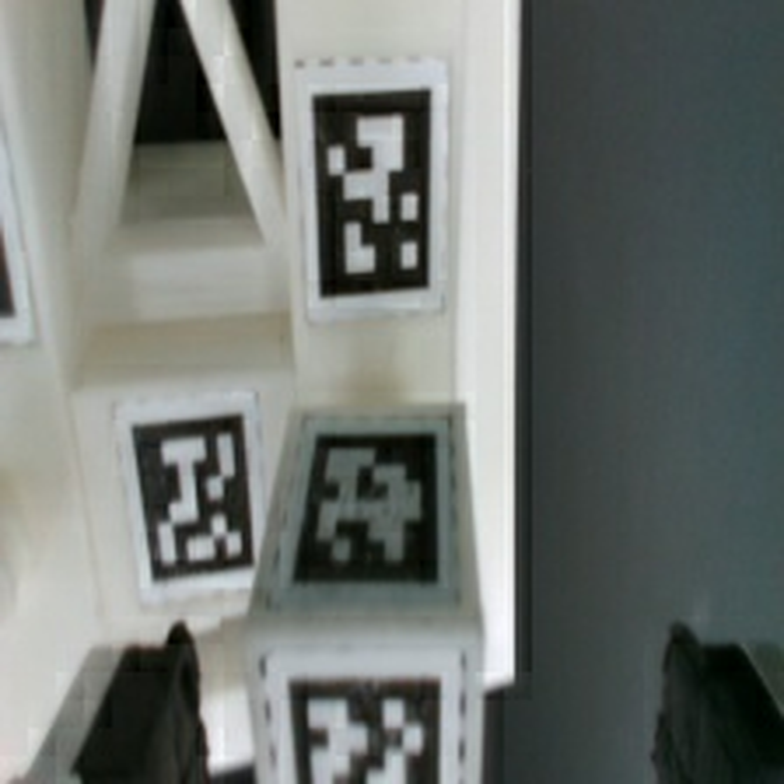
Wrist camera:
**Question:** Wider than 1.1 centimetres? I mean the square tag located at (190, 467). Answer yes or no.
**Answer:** Yes.

